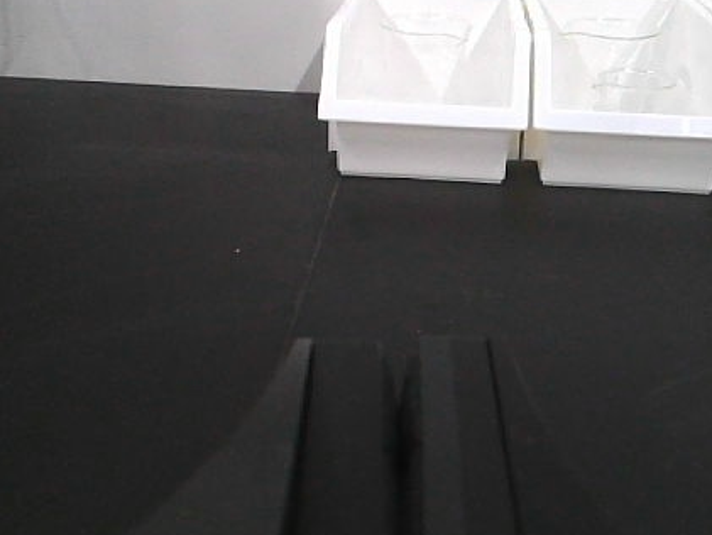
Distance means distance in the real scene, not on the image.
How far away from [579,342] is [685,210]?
0.671ft

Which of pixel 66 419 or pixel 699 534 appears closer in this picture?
pixel 699 534

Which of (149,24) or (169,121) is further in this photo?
(149,24)

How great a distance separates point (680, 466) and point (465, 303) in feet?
0.503

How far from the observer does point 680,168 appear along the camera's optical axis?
0.612 meters

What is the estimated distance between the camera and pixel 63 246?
0.545m

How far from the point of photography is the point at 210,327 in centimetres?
46.4

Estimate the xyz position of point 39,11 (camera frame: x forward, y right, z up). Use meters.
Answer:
(0.823, -0.310, 0.252)

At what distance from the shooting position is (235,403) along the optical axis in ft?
1.340

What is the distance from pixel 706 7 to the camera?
27.47 inches

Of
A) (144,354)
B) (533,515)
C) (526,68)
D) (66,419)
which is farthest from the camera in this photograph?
(526,68)

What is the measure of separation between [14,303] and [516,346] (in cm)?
27.9

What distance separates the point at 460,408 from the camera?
0.317ft

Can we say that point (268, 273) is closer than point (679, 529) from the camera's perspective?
No

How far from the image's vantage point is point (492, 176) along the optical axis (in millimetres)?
636

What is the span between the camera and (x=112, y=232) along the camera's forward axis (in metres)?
0.563

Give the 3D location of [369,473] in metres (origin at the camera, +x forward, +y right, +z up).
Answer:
(0.089, 0.001, -0.021)

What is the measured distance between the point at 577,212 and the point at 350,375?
1.696 ft

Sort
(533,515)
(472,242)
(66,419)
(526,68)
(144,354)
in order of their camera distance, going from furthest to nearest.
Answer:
1. (526,68)
2. (472,242)
3. (144,354)
4. (66,419)
5. (533,515)

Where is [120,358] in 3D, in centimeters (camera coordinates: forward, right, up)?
(44.0, -11.9, -4.5)

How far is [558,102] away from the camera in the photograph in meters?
0.631

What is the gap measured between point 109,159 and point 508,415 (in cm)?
62.1
